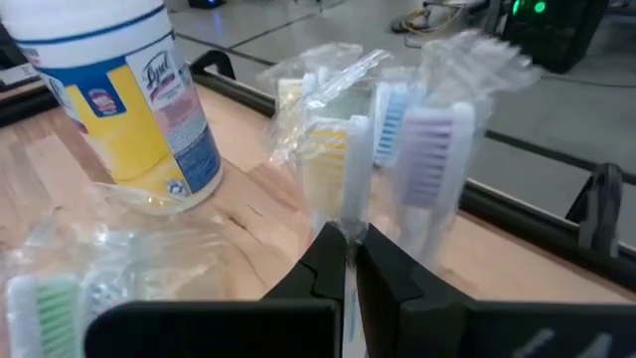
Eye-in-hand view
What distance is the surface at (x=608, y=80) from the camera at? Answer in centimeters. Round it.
212 cm
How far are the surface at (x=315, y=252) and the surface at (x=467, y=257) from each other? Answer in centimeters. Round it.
22 cm
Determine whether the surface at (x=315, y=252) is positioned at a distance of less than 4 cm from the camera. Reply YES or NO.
NO
